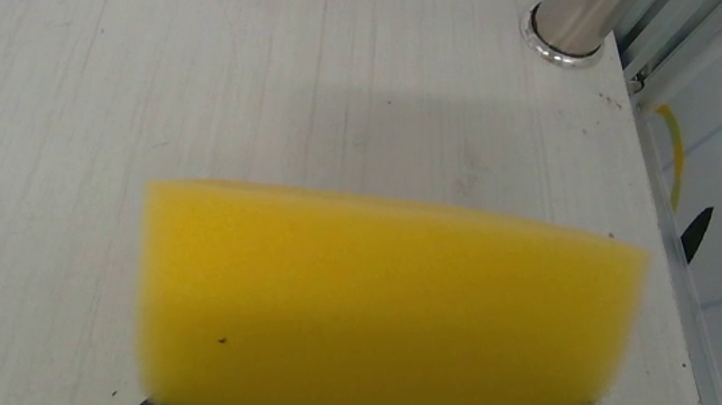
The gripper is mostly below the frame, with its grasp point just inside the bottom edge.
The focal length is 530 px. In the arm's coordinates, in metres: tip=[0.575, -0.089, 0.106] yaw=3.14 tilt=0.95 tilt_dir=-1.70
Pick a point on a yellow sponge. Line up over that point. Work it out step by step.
Yellow sponge: at (362, 361)
Where the gripper would land: (364, 393)
Gap right in the image ≈ -0.003 m
Gap up in the image ≈ 0.003 m
Image right, in the arm's axes = (cos(yaw), sin(yaw)) = (cos(3.14), sin(3.14)) = (-1.000, 0.002)
Image up, in the arm's axes = (-sin(yaw), cos(yaw)) = (-0.002, -1.000)
Move = gap right × image right + gap up × image up = -0.003 × (-1.000, 0.002) + 0.003 × (-0.002, -1.000) = (0.003, -0.003) m
Target = tip + move = (0.575, -0.089) + (0.003, -0.003) = (0.578, -0.092) m
Distance to move = √(0.003² + (-0.003)²) = 0.004 m
Lined up before moving (within 0.02 m)? 0.004 < 0.02, so yes
